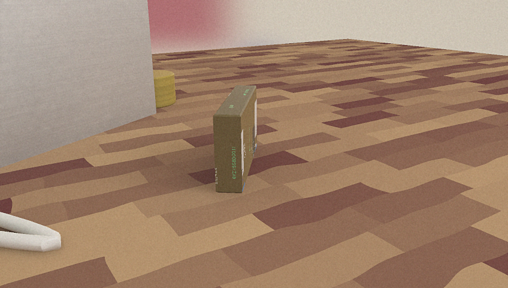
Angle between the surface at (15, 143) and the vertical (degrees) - 0 degrees
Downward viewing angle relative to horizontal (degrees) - 18 degrees
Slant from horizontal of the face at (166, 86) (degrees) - 90 degrees
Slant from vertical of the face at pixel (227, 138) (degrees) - 0 degrees
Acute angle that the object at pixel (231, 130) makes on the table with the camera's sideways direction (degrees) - 84 degrees
